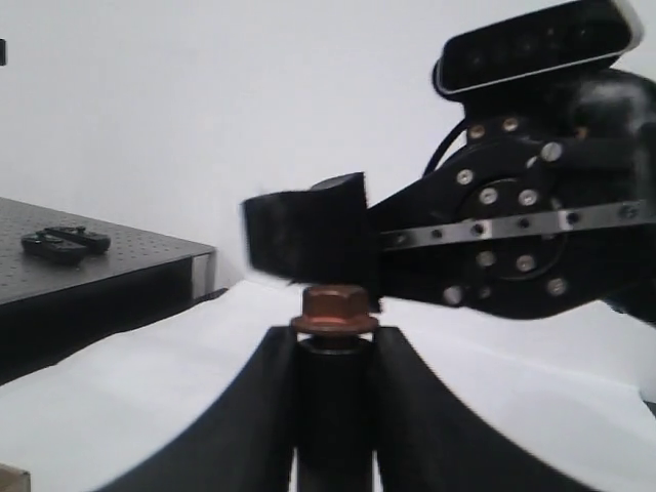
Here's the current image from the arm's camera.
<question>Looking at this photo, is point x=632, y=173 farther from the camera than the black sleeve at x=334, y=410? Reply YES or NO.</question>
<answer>YES</answer>
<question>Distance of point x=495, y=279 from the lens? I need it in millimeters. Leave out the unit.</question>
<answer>176</answer>
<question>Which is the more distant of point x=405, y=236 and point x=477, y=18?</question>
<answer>point x=477, y=18</answer>
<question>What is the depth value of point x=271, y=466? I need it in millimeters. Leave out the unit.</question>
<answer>74</answer>
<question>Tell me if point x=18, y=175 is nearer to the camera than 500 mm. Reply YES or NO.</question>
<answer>NO</answer>
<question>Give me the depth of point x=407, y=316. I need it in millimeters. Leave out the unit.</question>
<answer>757</answer>
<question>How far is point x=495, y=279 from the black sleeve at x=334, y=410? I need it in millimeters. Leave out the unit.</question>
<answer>95</answer>
